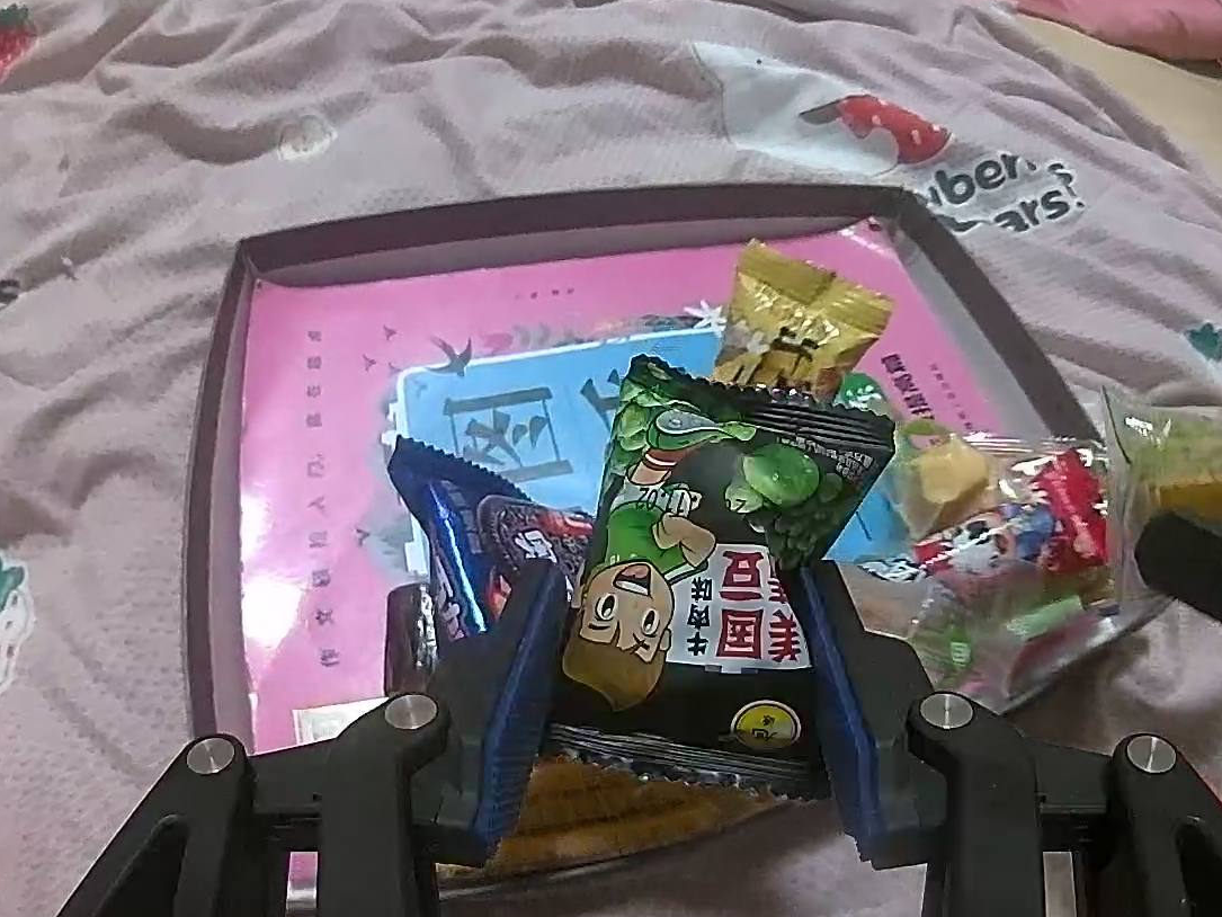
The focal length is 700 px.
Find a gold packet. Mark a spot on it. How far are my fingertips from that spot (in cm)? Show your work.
Where the fingertips would meet: at (686, 581), depth ≈ 13.1 cm
Gold packet: at (796, 322), depth ≈ 16.8 cm
Forward = object depth − fingertip depth = 16.8 − 13.1 = 3.7 cm
Right of the fingertips ≈ 2.7 cm
Down from the fingertips ≈ -5.4 cm
Distance = √(forward² + right² + down²) = √(3.7² + 2.7² + (-5.4)²) = 7.1 cm
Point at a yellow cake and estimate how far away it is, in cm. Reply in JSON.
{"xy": [1191, 446], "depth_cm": 13.1}
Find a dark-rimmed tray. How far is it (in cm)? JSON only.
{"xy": [213, 441], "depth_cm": 17.9}
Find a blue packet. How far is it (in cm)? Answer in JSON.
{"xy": [458, 531], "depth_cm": 14.9}
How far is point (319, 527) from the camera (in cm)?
18.9
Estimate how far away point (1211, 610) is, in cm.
11.2
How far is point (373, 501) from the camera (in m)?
0.200
